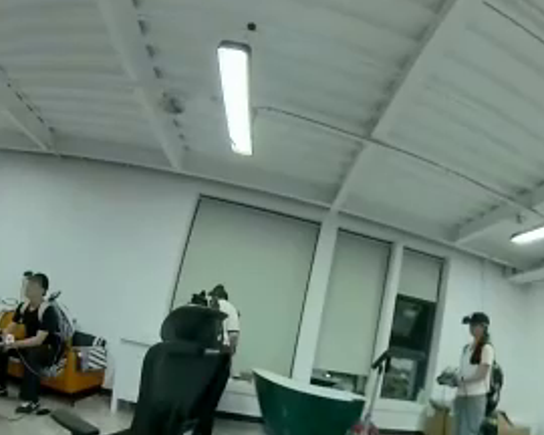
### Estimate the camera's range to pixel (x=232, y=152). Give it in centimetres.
340.5 cm.

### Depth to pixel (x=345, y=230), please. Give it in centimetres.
373.9 cm.

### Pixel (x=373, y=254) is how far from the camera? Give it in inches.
144.8 in.

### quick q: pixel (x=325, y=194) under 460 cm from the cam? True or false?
True.

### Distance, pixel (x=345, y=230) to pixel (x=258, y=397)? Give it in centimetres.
220.5 cm.

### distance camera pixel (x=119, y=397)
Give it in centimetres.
254.6 cm.

